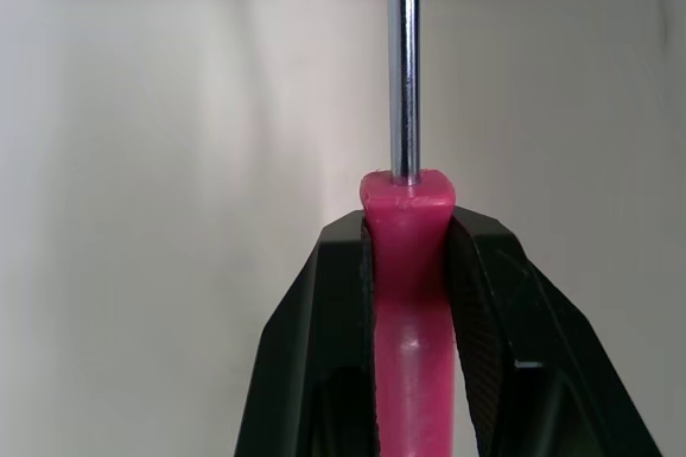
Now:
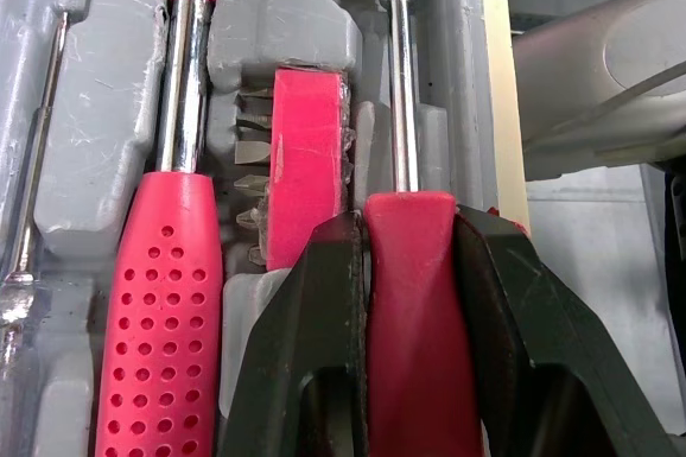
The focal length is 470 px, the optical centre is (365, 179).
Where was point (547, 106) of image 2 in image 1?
out of view
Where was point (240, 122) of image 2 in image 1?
out of view
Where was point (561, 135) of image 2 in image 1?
out of view
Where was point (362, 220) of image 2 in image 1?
on the gripper
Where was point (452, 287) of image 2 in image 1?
on the gripper
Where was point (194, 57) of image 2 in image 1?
out of view
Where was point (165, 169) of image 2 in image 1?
out of view
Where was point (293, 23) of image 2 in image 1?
out of view
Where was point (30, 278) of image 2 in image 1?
out of view
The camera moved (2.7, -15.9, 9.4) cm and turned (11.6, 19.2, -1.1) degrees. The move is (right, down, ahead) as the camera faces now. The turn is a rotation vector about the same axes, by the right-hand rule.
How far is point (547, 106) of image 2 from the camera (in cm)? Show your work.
Same point in image 1: out of view, so can't triangulate
Depth by eye ≈ 24.8 cm
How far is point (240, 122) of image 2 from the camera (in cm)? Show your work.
Same point in image 1: out of view, so can't triangulate
Depth by eye ≈ 11.1 cm
